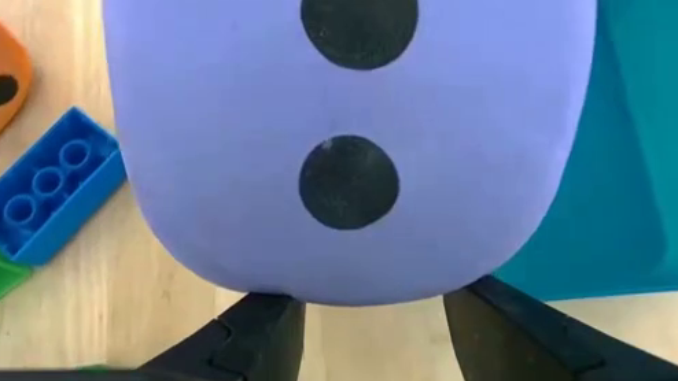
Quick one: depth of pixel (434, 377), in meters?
The z-distance from the camera to pixel (434, 377) is 0.185 m.

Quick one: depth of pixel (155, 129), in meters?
The z-distance from the camera to pixel (155, 129) is 0.071 m.

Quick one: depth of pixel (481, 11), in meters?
The z-distance from the camera to pixel (481, 11) is 0.067 m.

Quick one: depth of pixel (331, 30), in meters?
The z-distance from the camera to pixel (331, 30) is 0.068 m.

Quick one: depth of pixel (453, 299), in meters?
The z-distance from the camera to pixel (453, 299) is 0.096 m.

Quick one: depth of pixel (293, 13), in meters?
The z-distance from the camera to pixel (293, 13) is 0.067 m.

